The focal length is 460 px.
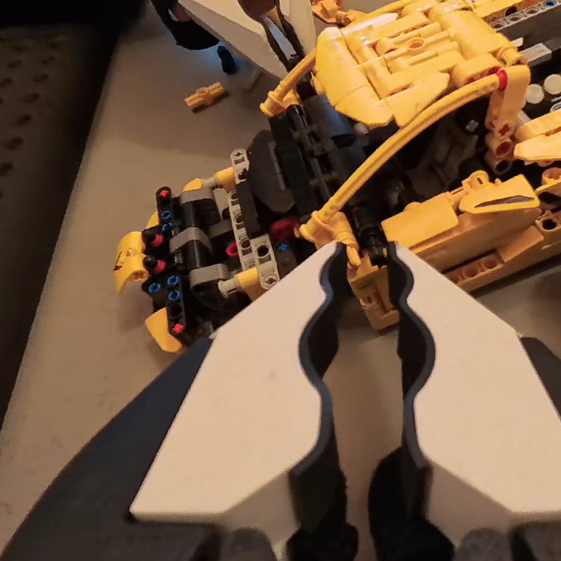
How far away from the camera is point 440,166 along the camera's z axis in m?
0.156

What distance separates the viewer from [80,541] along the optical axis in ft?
0.216

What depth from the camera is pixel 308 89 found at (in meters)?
0.215

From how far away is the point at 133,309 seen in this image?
236mm

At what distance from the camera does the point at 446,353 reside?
8.5cm

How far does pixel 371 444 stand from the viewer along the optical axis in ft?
0.524

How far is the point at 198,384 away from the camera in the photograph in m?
0.088

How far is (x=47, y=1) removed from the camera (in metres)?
0.380

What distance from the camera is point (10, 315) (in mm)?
246
